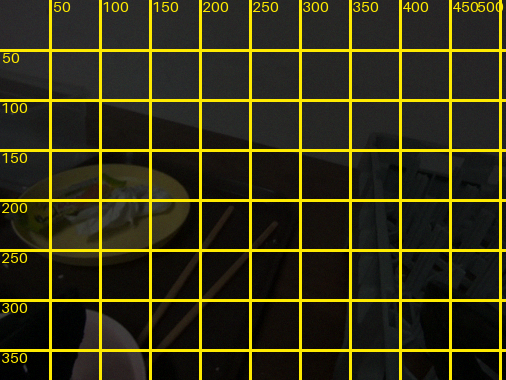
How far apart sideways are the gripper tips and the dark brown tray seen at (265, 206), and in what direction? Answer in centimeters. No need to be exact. right by 2
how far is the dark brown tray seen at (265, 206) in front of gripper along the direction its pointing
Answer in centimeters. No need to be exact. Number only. 33
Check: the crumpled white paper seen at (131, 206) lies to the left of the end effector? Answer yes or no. Yes.
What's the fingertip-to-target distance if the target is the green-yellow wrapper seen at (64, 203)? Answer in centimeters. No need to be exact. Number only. 36
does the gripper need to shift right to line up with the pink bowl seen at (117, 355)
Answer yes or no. No.
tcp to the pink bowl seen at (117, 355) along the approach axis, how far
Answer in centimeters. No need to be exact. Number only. 7
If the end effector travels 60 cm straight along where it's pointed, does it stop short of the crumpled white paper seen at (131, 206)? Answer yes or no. No.
